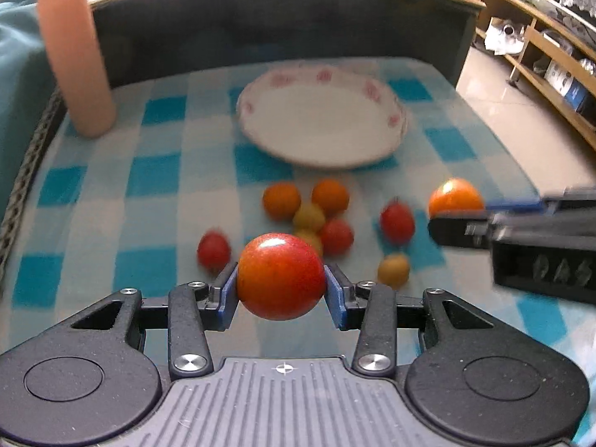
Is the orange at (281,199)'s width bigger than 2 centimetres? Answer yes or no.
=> yes
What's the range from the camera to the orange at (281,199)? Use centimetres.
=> It's about 25.7 centimetres away.
